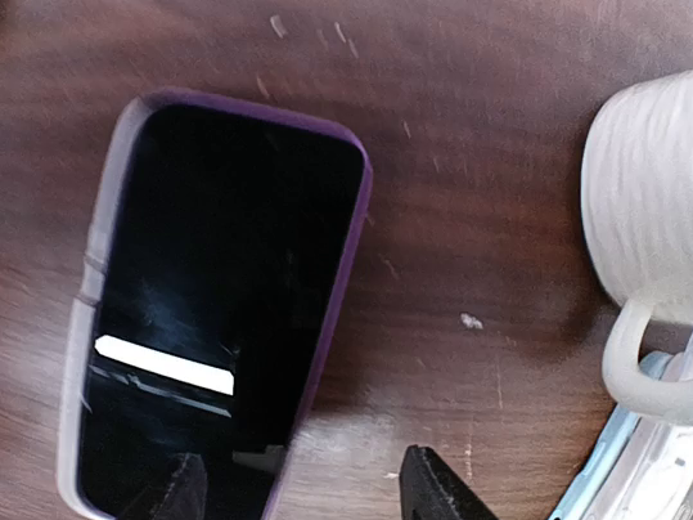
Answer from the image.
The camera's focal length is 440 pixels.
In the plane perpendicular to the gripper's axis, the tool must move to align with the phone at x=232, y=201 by 2.1 cm left and 4.6 cm up.
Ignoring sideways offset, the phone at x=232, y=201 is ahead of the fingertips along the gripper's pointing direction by 6.1 cm.
